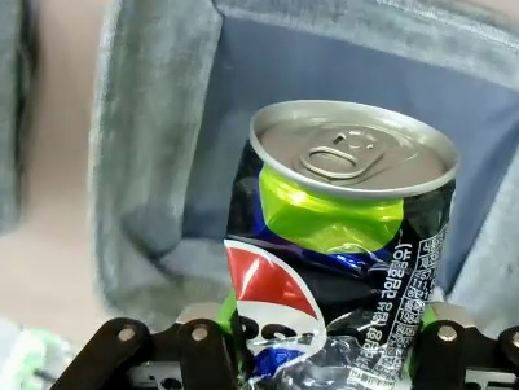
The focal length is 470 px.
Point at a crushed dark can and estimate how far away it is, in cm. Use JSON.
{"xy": [344, 185], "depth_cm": 9.6}
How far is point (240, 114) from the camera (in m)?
0.287
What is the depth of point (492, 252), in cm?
32.2
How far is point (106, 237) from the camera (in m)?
0.251
